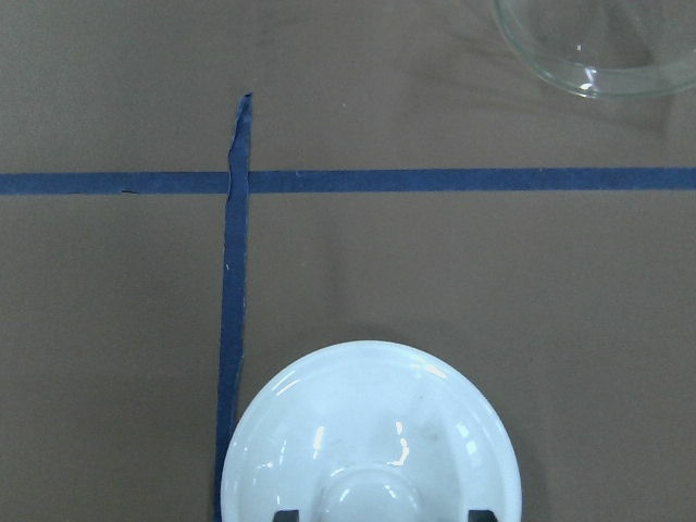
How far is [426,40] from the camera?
8.76 inches

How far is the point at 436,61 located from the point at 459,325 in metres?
0.115

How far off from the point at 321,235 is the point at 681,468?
0.168 metres

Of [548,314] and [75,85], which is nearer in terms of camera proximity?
[548,314]

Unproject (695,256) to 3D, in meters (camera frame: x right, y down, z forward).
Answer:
(0.142, -0.003, 0.205)

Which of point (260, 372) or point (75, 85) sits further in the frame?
point (75, 85)

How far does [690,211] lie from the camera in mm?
208

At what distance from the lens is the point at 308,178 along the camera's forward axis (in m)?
0.214

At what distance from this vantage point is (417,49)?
222 millimetres

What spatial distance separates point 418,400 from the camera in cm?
19.0

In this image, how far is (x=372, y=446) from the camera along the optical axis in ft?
0.637

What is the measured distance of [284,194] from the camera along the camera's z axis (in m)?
0.214

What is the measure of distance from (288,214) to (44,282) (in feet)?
0.350

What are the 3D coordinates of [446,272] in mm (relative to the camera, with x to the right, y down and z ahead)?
(40, 4, 207)

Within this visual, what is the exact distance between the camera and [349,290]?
0.207 metres

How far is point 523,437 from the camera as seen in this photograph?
197 millimetres

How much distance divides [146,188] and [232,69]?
0.065 metres

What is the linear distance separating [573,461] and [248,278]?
14.7 centimetres

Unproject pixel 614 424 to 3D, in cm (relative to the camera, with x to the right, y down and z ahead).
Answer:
(10.4, 6.3, 19.7)

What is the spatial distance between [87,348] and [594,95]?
238 mm

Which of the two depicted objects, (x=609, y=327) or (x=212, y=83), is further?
(x=212, y=83)
